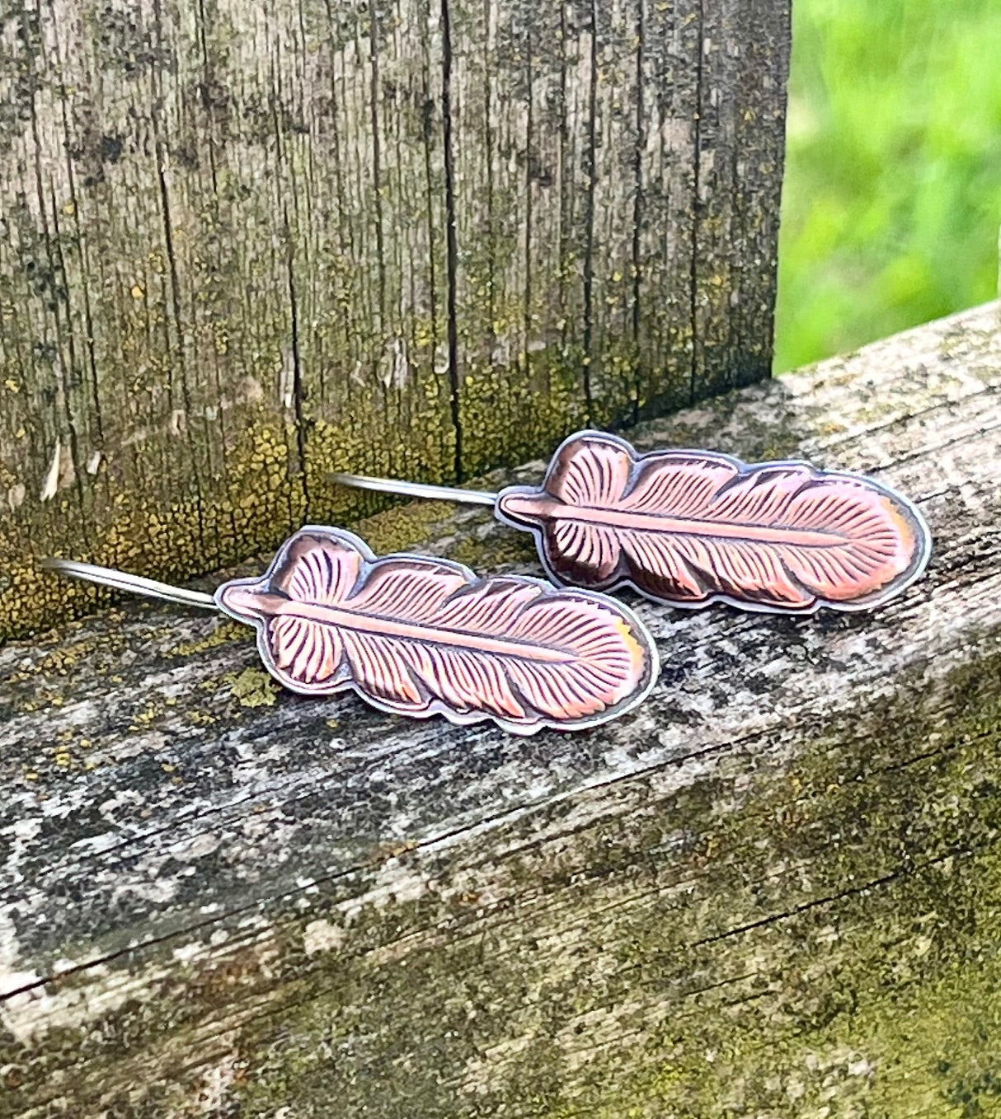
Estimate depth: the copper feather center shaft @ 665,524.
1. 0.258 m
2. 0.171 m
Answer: 2.
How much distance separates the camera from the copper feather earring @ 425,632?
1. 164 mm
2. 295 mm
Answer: 1.
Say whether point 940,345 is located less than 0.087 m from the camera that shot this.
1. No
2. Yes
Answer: 1.
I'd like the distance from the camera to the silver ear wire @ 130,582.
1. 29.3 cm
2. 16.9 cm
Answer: 2.
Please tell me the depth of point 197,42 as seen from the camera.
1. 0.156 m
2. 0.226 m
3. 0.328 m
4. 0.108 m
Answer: 1.
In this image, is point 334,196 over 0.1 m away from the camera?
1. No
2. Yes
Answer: 2.
